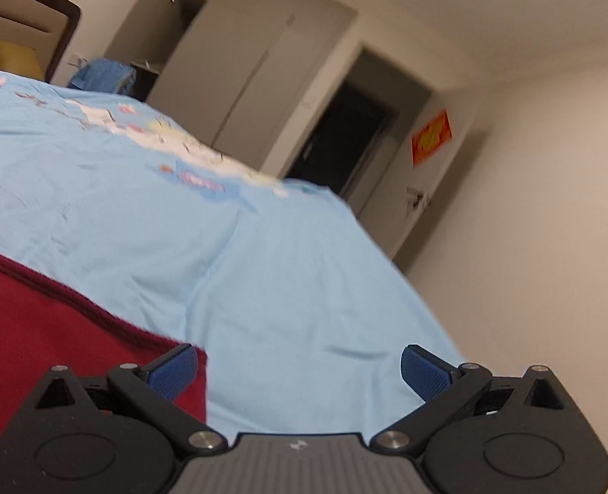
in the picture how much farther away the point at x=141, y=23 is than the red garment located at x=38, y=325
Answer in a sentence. Compared with the red garment located at x=38, y=325, the point at x=141, y=23 is farther from the lens by 2.12 m.
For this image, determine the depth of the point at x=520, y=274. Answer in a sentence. By my estimate, the point at x=520, y=274 is 1.44 m from the camera.
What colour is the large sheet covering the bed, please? Light blue.
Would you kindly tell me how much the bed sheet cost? I can't tell from the photo.
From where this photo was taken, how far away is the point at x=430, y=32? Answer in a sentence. Relative to the camera, the point at x=430, y=32 sits at a depth of 2.47 m.
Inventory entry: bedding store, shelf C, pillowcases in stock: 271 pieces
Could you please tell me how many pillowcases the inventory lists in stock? 271 pieces.
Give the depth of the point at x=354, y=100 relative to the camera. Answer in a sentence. By my estimate, the point at x=354, y=100 is 4.03 m from the camera.
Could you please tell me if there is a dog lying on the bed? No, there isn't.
